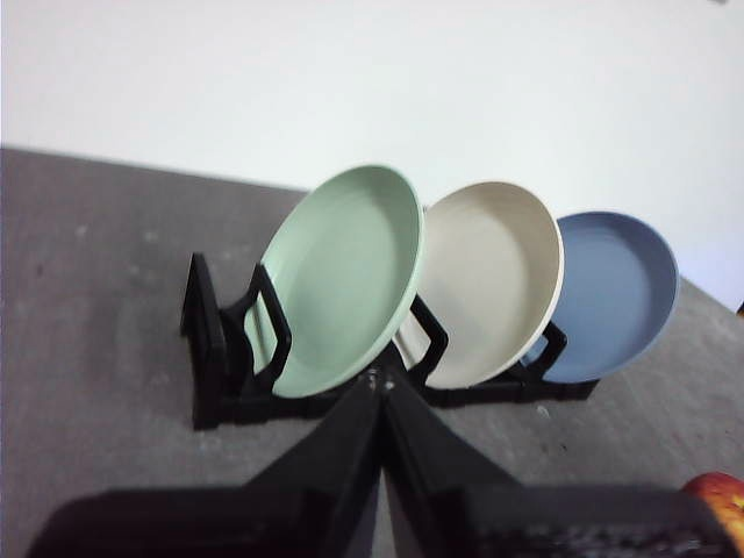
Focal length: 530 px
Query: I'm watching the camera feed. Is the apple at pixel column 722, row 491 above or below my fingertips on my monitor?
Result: In the picture, the apple at pixel column 722, row 491 is below the fingertips.
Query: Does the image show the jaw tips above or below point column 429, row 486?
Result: The jaw tips appear above point column 429, row 486 in the image.
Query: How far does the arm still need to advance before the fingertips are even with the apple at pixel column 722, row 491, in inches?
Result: About 8.1 in.
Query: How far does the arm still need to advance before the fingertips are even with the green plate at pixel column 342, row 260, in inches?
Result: About 12.0 in.
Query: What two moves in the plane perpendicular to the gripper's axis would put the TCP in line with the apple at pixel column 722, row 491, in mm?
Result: Shift 260 mm right and 220 mm down.
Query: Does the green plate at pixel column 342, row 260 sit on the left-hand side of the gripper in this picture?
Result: Yes
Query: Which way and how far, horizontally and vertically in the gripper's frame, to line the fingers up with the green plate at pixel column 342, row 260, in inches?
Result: Shift 1.3 in left and 2.7 in down.
